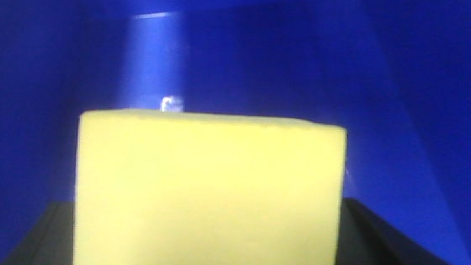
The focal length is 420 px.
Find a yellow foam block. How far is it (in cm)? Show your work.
Pixel: (207, 213)
Endpoints: (76, 219), (337, 229)
Apparent size = √((337 - 76)² + (229 - 219)²) = 261 px
Physical size ≈ 5.4 cm
Distance from the camera = focal length × physical size / apparent size = 420 × 5.4 / 261 = 8.7 cm
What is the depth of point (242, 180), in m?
0.09
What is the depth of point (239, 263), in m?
0.09
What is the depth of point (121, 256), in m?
0.09
